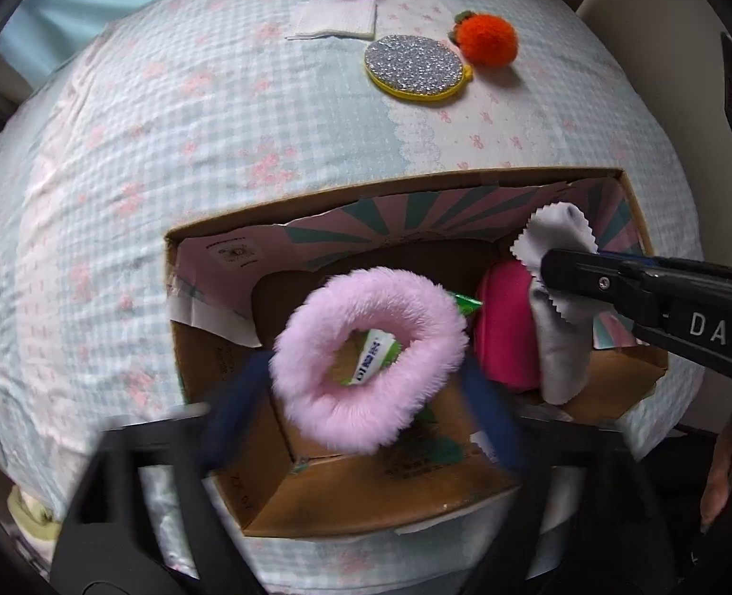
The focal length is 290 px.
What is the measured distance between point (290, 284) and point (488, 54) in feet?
1.043

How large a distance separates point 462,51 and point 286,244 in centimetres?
31.0

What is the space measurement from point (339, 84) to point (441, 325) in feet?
0.892

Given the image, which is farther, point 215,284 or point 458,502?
point 215,284

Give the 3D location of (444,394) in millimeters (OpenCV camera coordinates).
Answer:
(62, 78, 219)

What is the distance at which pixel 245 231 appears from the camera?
142mm

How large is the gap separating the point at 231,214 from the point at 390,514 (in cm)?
17.3

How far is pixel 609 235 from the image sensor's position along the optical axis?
17.7cm

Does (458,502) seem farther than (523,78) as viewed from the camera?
No

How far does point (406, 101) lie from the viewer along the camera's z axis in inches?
9.47

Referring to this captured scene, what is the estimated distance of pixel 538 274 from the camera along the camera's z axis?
12.6 centimetres

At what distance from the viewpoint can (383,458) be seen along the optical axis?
0.182 m

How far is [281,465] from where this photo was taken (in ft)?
0.596

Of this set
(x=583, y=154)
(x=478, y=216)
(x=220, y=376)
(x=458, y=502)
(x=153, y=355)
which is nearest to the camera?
(x=458, y=502)

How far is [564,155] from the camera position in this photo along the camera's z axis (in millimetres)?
245

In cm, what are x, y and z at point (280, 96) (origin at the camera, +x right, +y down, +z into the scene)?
(-8.6, -19.9, 23.4)

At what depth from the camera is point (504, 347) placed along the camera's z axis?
185 mm

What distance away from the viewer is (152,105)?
0.223m

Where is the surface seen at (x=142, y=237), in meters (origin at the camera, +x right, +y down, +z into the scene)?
(-0.217, -0.054, 0.219)

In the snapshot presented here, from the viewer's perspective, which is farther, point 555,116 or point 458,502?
point 555,116

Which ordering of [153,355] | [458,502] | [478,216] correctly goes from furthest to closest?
[153,355], [478,216], [458,502]

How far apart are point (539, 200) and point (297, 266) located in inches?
6.97

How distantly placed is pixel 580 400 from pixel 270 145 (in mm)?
328
